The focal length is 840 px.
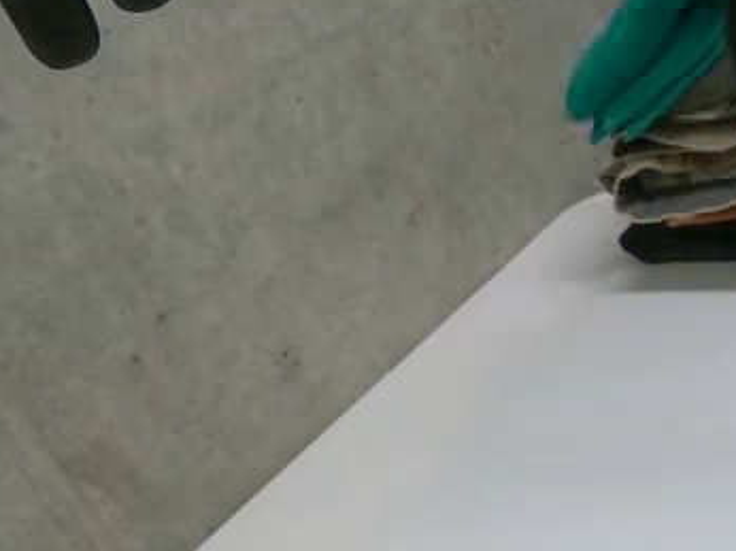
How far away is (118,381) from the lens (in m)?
0.650

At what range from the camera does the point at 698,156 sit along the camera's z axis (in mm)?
567

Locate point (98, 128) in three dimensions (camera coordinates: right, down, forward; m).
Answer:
(-0.211, -0.116, 0.659)

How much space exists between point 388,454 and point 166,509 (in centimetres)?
18.1

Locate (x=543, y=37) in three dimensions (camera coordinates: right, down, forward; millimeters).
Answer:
(211, -287, 990)

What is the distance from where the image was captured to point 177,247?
0.690 meters

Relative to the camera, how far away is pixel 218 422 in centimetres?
69.6

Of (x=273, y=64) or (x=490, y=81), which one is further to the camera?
(x=490, y=81)

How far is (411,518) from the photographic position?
1.772 ft

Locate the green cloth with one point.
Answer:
[656,37]

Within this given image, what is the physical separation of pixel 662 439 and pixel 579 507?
6.4 centimetres

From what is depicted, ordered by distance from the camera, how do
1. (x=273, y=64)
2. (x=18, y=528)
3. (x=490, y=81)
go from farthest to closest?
(x=490, y=81) > (x=273, y=64) > (x=18, y=528)

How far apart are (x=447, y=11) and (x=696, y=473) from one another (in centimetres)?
61.3

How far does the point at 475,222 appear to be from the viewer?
0.895 meters

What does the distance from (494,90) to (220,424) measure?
0.483 m

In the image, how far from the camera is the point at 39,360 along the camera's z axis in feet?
2.026

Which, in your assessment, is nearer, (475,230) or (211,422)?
(211,422)

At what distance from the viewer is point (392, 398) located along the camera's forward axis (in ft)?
2.430
